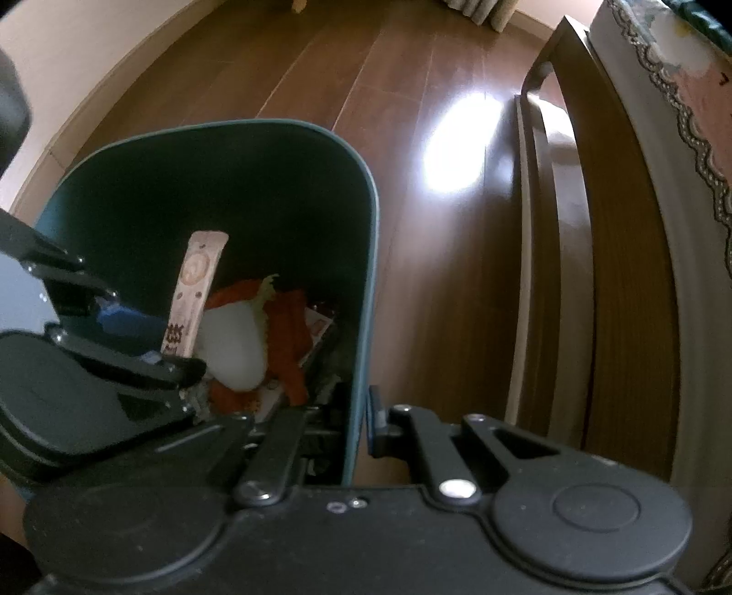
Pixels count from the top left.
The straight-line distance between the brown wooden floor at <320, 78> and pixel <328, 61> is 63 millimeters.
The Euclidean distance from pixel <132, 83> to pixel <379, 371> measures 738 millimeters.
The brown wooden floor at <320, 78> has a depth from the camera of 529 millimeters.
Of pixel <265, 436> and pixel <470, 291>, the one nearer the lens is pixel <265, 436>.
Looking through the camera, pixel <231, 70> is about 517 millimeters away.
Of pixel <328, 61> and pixel <379, 371>, the one in front from the camera's view is pixel <379, 371>.
Straight-line distance, pixel <470, 291> to pixel <231, 70>: 591 millimeters.
